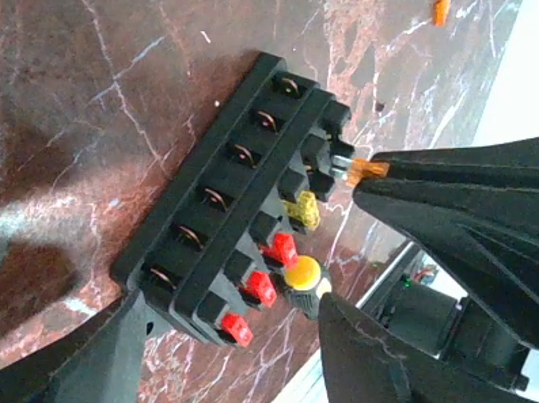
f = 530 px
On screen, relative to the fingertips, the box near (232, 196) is higher.
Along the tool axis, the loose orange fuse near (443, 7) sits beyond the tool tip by 24 centimeters.
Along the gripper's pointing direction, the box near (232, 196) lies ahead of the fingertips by 3 centimeters.
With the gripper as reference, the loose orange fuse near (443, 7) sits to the right.
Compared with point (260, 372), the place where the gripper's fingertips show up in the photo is higher.
